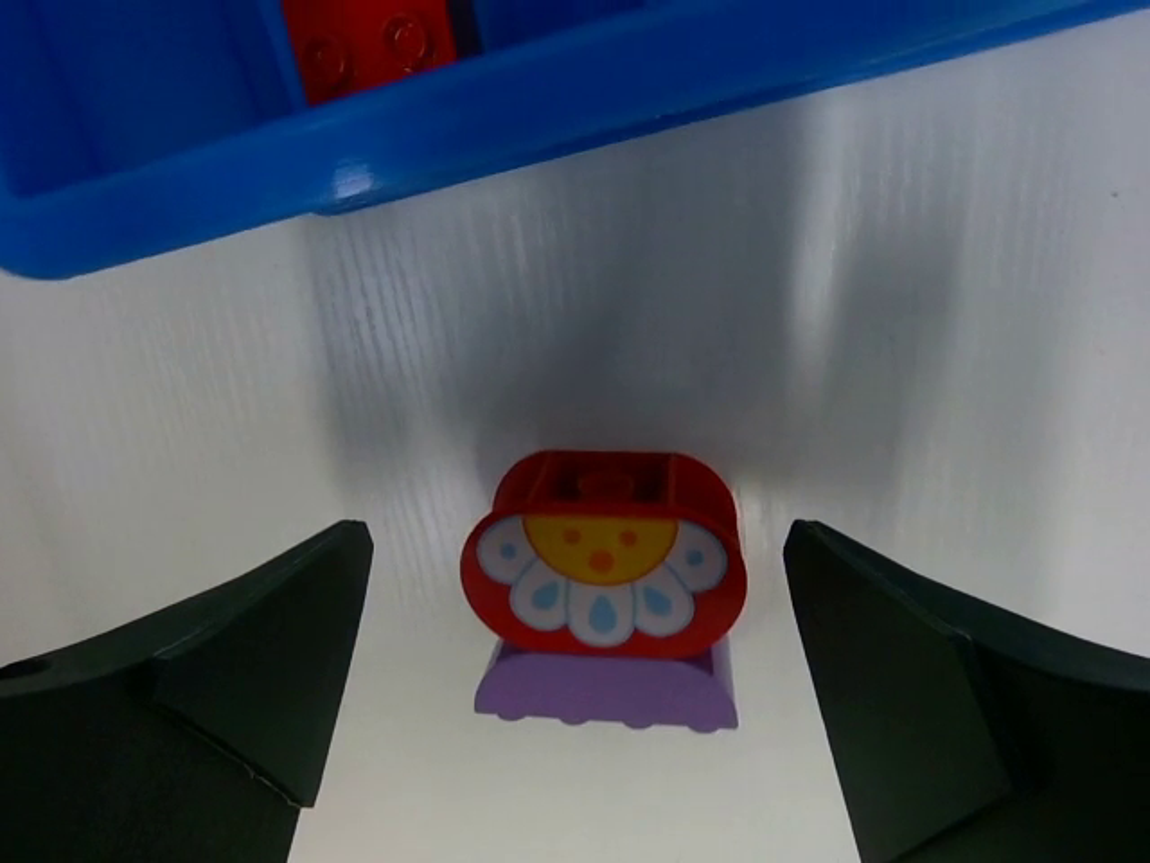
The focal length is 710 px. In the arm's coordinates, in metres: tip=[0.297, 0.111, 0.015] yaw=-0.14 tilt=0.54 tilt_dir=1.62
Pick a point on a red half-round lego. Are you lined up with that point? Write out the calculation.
Red half-round lego: pixel (604, 552)
Spot straight below the gripper: (577, 535)
Gap right in the picture ≈ 0.006 m
Gap up in the picture ≈ -0.003 m
Picture right, in the arm's axes = (cos(yaw), sin(yaw)) = (cos(-0.14), sin(-0.14)) = (0.990, -0.140)
Picture up, in the arm's axes = (-sin(yaw), cos(yaw)) = (0.140, 0.990)
Move = gap right · picture right + gap up · picture up = 0.006 · (0.990, -0.140) + (-0.003) · (0.140, 0.990) = (0.006, -0.004) m
Target = tip + move = (0.297, 0.111) + (0.006, -0.004) = (0.303, 0.107) m
Length of the move = √(0.006² + (-0.004)²) = 0.007 m
Lined up (within 0.02 m)? 0.007 < 0.02, so yes
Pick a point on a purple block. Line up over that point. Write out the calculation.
Purple block: pixel (640, 693)
Spot straight below the gripper: (577, 535)
Gap right in the picture ≈ 0.015 m
Gap up in the picture ≈ -0.040 m
Picture right, in the arm's axes = (cos(yaw), sin(yaw)) = (cos(-0.14), sin(-0.14)) = (0.990, -0.140)
Picture up, in the arm's axes = (-sin(yaw), cos(yaw)) = (0.140, 0.990)
Move = gap right · picture right + gap up · picture up = 0.015 · (0.990, -0.140) + (-0.040) · (0.140, 0.990) = (0.009, -0.042) m
Target = tip + move = (0.297, 0.111) + (0.009, -0.042) = (0.306, 0.069) m
Length of the move = √(0.009² + (-0.042)²) = 0.043 m
Lined up already (within 0.02 m)? 0.043 ≥ 0.02, so no
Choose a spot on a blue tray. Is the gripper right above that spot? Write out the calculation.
Blue tray: pixel (157, 124)
Spot straight below the gripper: (577, 535)
Gap right in the picture ≈ -0.061 m
Gap up in the picture ≈ 0.080 m
Picture right, in the arm's axes = (cos(yaw), sin(yaw)) = (cos(-0.14), sin(-0.14)) = (0.990, -0.140)
Picture up, in the arm's axes = (-sin(yaw), cos(yaw)) = (0.140, 0.990)
Move = gap right · picture right + gap up · picture up = -0.061 · (0.990, -0.140) + 0.080 · (0.140, 0.990) = (-0.049, 0.088) m
Target = tip + move = (0.297, 0.111) + (-0.049, 0.088) = (0.248, 0.199) m
Length of the move = √((-0.049)² + 0.088²) = 0.101 m
Lined up (within 0.02 m)? 0.101 ≥ 0.02, so no
